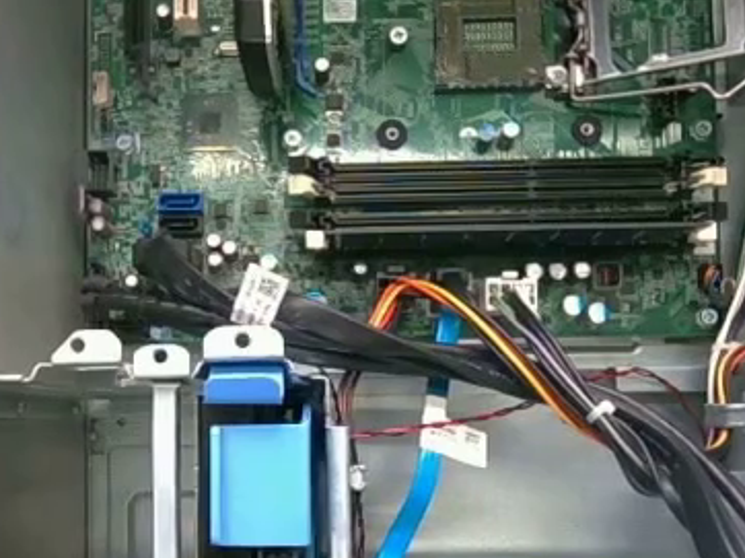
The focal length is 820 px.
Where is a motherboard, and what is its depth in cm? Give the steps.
Position in the image: (332, 103)
Opposite edges: (87, 116), (717, 116)
Size in the image = 717 − 87 = 630 px
Physical size ≈ 24.5 cm
Distance = focal length × physical size / size in the image = 820 × 24.5 / 630 = 31.9 cm
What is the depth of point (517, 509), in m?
0.33
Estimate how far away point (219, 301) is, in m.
0.26
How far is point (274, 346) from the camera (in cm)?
17.5
